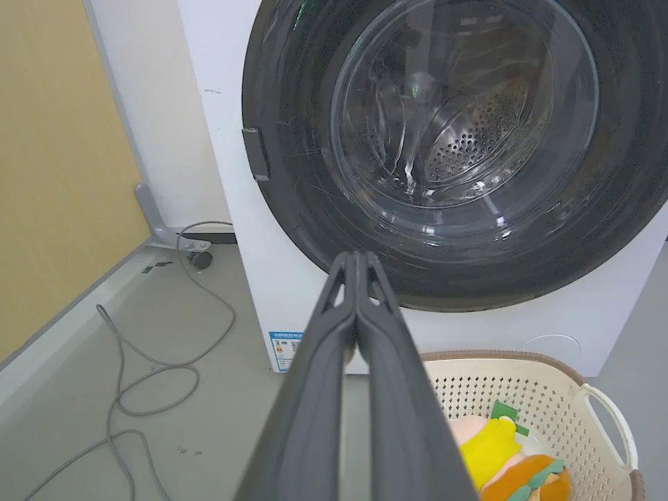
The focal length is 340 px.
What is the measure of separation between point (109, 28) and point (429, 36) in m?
0.933

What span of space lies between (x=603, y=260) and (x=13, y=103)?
1098 mm

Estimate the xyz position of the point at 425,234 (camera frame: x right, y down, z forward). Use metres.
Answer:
(0.131, -0.022, 0.484)

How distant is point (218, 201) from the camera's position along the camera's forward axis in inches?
44.01

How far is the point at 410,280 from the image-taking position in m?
0.470

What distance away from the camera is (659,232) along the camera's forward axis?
1.361 feet

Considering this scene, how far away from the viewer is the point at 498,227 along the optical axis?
0.448 meters

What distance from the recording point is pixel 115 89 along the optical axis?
0.965 m

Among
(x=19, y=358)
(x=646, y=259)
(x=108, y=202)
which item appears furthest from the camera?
(x=108, y=202)

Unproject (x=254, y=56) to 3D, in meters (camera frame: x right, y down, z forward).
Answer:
(-0.083, -0.202, 0.353)

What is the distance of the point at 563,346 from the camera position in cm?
54.9

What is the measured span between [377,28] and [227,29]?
6.40 inches

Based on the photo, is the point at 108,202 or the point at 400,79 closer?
the point at 400,79

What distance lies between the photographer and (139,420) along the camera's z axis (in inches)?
26.52

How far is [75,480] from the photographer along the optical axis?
1.920 ft

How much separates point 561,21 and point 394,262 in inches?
13.11

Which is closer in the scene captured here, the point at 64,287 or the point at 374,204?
the point at 374,204

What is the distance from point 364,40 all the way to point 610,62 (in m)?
0.256

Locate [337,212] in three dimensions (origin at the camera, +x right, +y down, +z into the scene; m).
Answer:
(0.003, -0.050, 0.452)

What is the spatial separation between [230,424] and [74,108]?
2.731 feet

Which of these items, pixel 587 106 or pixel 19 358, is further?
pixel 19 358

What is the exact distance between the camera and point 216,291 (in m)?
0.991

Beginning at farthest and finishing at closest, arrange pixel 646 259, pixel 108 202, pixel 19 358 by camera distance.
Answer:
pixel 108 202, pixel 19 358, pixel 646 259
